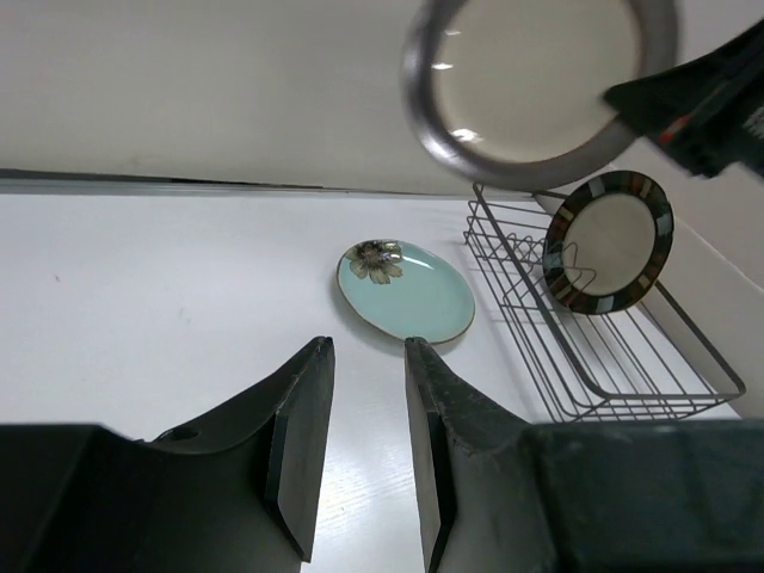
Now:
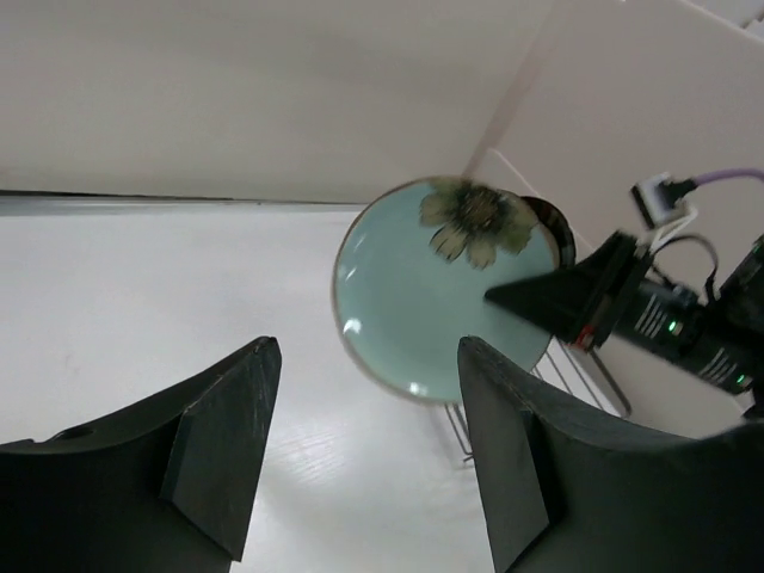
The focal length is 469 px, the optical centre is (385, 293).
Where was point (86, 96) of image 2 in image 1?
[203, 89]
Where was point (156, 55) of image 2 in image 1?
[262, 50]
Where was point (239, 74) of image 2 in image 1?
[332, 66]
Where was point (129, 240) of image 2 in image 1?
[234, 218]
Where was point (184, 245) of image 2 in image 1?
[281, 224]
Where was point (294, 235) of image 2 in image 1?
[380, 219]
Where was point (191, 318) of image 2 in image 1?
[287, 284]
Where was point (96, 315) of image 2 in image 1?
[206, 277]
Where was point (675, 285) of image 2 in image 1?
moved
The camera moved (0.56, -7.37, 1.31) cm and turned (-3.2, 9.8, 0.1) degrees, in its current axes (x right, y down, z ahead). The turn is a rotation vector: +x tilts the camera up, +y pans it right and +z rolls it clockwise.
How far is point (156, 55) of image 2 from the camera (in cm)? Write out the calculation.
Same point in image 1: (262, 50)
Lens distortion: small
Without the rotation = (262, 50) rotated by (3.2, -9.8, -0.1) degrees = (165, -1)
Shift in y = -1 - 55 = -56 px
Pixels from centre = -1 - 293 = -294 px
Depth = (focal length × move down - pixels from centre × move ahead) / shift = (469 × (-7.37) - (-294) × 1.31) / (-56) = (-3456.53 - (-385.14)) / (-56) = -3071.39 / (-56) = 54.8 cm
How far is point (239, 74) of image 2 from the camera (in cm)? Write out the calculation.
Same point in image 1: (332, 66)
Lens distortion: small
Without the rotation = (332, 66) rotated by (3.2, -9.8, -0.1) degrees = (245, 24)
Shift in y = 24 - 74 = -50 px
Pixels from centre = 24 - 293 = -269 px
Depth = (focal length × move down - pixels from centre × move ahead) / shift = (469 × (-7.37) - (-269) × 1.31) / (-50) = (-3456.53 - (-352.39)) / (-50) = -3104.14 / (-50) = 62.1 cm
